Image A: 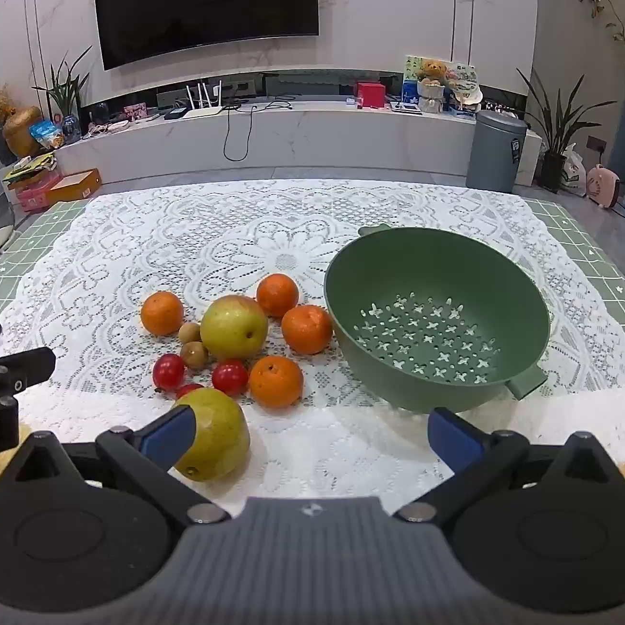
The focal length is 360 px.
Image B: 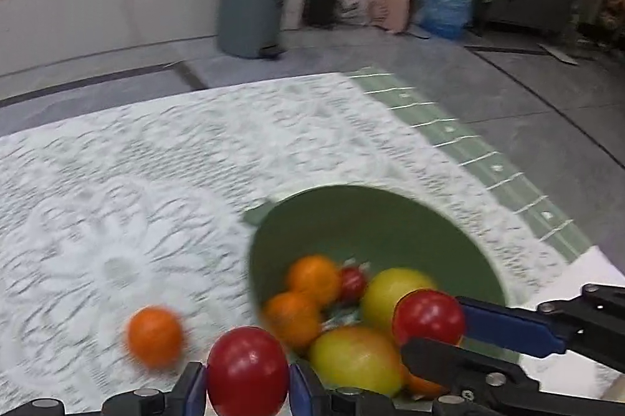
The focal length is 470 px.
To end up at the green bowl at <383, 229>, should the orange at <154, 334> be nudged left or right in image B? right
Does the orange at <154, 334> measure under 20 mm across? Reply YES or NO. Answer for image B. NO.
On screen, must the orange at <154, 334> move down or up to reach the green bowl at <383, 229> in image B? up
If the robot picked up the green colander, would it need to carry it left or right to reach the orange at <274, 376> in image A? left
